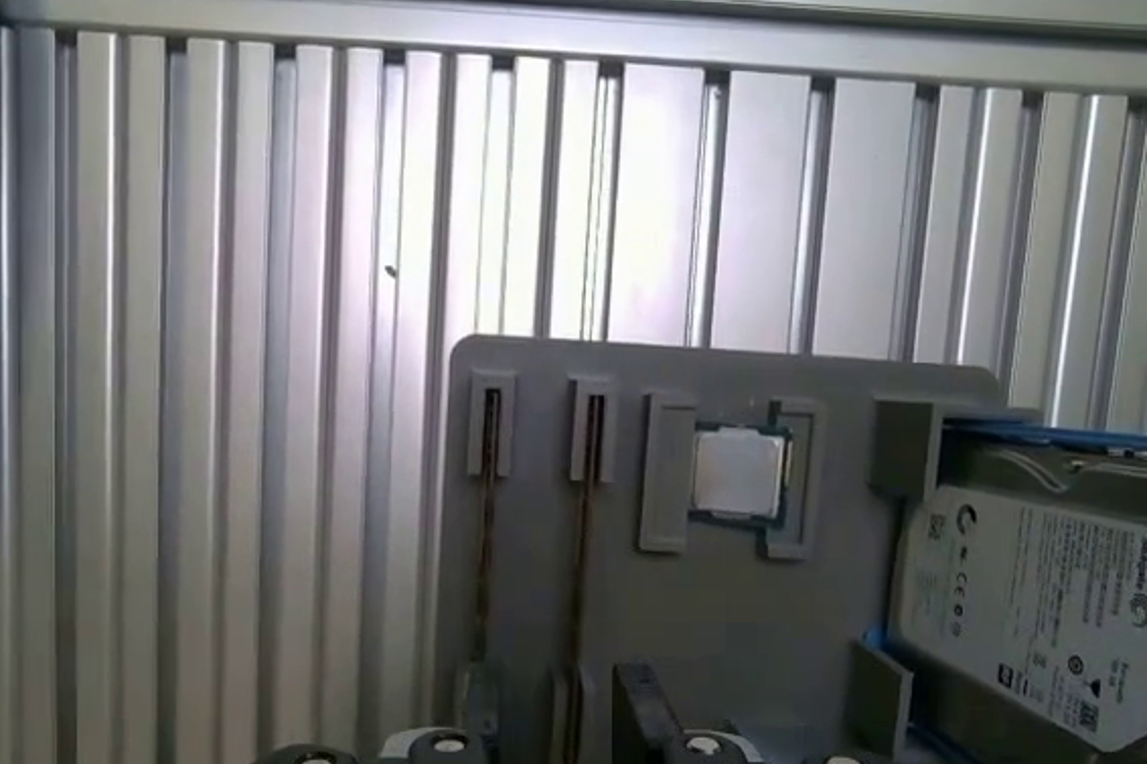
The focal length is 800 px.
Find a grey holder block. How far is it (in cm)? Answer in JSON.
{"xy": [671, 410], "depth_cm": 29.1}
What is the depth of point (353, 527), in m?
0.310
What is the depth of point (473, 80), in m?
0.292
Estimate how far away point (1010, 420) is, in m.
0.250
